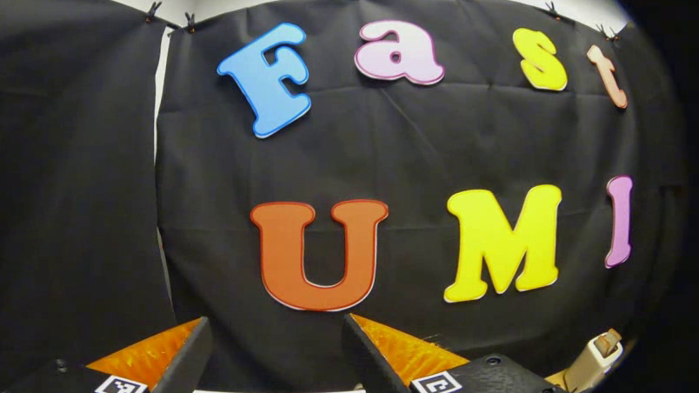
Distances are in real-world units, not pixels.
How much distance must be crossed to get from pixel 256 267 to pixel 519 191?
0.65 meters

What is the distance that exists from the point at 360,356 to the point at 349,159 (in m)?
0.52

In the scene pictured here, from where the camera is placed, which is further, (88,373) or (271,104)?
(271,104)

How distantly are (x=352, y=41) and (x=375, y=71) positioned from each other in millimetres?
122

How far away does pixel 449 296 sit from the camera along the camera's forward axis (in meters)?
0.57

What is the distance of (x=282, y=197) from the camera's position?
60.8 centimetres

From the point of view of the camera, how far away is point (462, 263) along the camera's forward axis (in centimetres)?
57.0

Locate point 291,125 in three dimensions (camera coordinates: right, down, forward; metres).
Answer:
(-0.130, -0.189, 0.620)

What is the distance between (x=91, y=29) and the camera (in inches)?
12.71

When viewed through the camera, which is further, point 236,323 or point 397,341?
point 236,323

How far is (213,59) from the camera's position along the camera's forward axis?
633 millimetres

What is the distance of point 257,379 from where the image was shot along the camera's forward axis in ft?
1.84

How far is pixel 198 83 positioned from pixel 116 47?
0.904 ft

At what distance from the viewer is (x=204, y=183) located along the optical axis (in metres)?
0.61

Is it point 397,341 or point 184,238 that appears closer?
point 397,341

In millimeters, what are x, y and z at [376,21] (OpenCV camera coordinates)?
(104, -524, 606)

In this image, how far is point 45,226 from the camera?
286 millimetres
